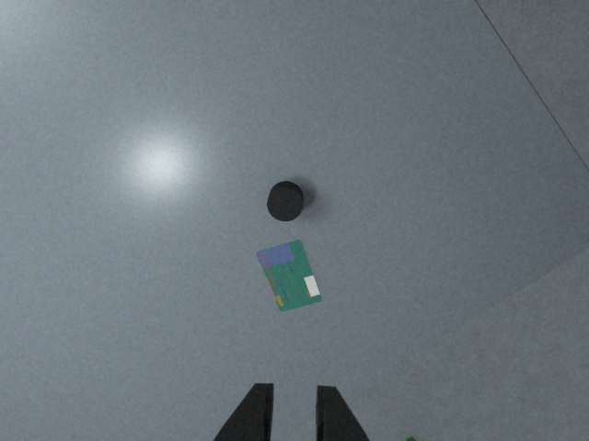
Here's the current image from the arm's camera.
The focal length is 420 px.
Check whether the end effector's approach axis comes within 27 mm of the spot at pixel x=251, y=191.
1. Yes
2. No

2

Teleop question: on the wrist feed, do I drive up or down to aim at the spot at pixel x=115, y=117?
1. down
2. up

2

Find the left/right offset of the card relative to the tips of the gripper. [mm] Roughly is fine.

Left by 16 mm.

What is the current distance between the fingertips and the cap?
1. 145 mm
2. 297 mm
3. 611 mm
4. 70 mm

2

